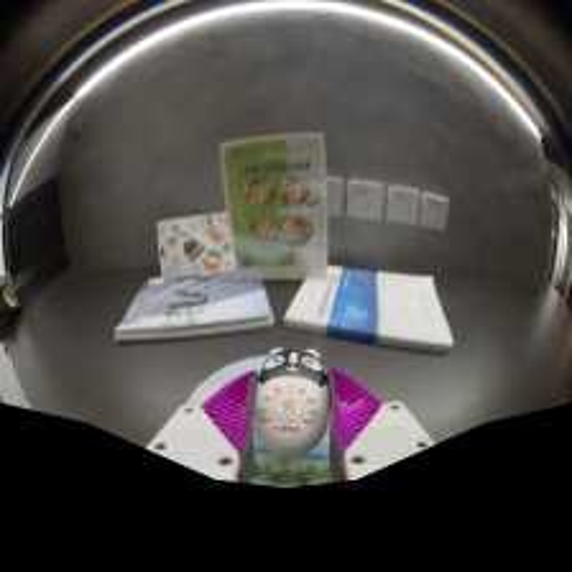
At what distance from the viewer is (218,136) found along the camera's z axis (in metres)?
0.433

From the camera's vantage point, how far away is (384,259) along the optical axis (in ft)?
1.788

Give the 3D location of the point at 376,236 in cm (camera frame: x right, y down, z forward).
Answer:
(22.6, -12.3, 51.9)

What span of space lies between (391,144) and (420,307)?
380mm

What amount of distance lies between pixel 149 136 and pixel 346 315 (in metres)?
0.674

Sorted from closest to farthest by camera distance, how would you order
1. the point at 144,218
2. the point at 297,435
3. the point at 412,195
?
the point at 297,435
the point at 412,195
the point at 144,218

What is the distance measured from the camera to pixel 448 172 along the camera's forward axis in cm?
41.0

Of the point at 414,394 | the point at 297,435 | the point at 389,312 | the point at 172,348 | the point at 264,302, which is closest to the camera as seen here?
the point at 297,435

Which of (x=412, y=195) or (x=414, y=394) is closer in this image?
(x=414, y=394)

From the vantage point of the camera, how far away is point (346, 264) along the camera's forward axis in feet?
1.847

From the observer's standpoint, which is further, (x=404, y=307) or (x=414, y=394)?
(x=404, y=307)

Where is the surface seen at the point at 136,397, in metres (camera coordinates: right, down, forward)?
(-0.208, 0.155, 0.226)

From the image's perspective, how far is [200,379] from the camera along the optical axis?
0.897ft

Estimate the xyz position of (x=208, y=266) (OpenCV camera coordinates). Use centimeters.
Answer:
(-19.9, -4.7, 54.3)

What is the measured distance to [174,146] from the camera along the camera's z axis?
443 millimetres

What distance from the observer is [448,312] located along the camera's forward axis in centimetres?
39.7

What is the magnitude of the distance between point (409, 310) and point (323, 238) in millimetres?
229

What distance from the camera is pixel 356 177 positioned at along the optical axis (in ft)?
1.505

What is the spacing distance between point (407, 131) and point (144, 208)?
2.422ft

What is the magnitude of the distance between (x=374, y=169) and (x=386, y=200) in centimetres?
8.1

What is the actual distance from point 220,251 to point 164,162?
0.303 m

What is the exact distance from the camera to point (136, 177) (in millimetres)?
480

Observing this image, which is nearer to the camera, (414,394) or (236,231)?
(414,394)
